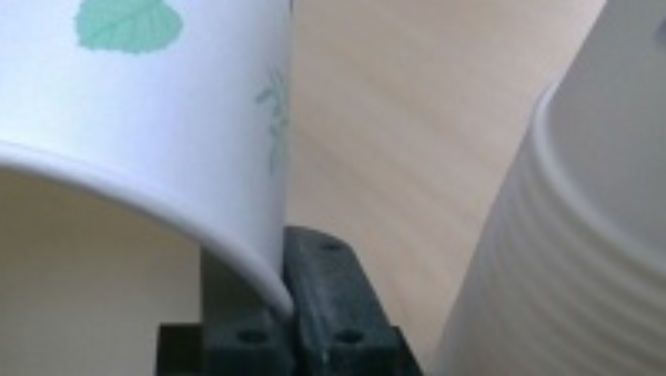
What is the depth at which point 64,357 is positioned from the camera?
0.446 ft

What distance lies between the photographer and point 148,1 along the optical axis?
8.7 centimetres

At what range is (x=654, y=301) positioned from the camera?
12.9cm

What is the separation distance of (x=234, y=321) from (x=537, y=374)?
95 mm

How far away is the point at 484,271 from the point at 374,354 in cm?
9.6

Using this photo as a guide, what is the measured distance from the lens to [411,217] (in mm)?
275

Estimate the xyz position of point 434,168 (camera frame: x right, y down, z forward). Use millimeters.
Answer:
(38, -7, 298)

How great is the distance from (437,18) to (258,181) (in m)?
0.31

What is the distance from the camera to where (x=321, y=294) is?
88 millimetres

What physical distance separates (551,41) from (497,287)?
0.24 metres

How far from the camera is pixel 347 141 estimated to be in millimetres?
304

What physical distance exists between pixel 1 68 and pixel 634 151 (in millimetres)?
97

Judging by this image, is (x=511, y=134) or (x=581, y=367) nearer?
(x=581, y=367)

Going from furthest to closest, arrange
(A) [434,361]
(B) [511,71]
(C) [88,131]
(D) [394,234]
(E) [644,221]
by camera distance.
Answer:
(B) [511,71] → (D) [394,234] → (A) [434,361] → (E) [644,221] → (C) [88,131]

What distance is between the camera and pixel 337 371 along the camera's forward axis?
0.08 m

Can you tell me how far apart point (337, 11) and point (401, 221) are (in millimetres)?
151

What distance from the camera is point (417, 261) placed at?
259 millimetres

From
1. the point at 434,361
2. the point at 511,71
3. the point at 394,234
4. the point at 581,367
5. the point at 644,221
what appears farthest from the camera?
the point at 511,71

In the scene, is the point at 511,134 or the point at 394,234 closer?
the point at 394,234

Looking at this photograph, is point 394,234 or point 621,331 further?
point 394,234

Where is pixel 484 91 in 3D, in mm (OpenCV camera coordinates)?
(65, -42, 341)

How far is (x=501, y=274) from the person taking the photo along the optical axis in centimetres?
16.1

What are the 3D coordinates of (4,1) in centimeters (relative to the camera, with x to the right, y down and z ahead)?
(-3.9, -2.2, 8.2)
